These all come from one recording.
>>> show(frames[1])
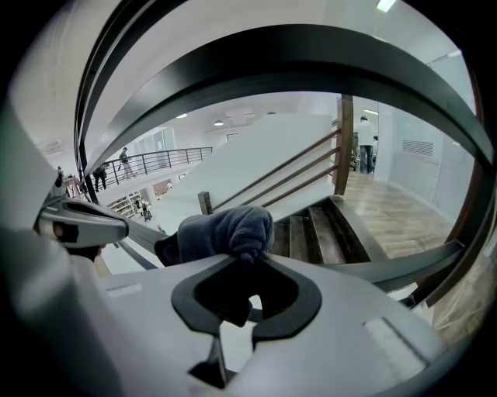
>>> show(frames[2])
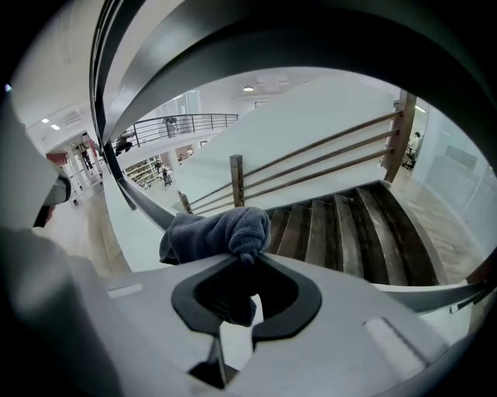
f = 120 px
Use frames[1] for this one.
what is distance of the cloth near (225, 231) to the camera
11 centimetres
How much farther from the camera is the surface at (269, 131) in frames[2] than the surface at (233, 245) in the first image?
124 centimetres
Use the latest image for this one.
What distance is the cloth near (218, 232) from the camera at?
11 centimetres
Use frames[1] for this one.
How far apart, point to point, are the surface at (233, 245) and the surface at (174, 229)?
342 centimetres
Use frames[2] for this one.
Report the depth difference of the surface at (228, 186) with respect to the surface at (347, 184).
99 centimetres
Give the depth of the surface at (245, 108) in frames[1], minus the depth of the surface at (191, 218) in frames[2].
522 centimetres
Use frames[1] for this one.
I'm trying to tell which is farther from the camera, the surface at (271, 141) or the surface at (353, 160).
the surface at (353, 160)
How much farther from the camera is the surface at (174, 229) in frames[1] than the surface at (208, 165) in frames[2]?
60 centimetres
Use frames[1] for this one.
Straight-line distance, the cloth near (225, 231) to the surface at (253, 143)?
149 centimetres
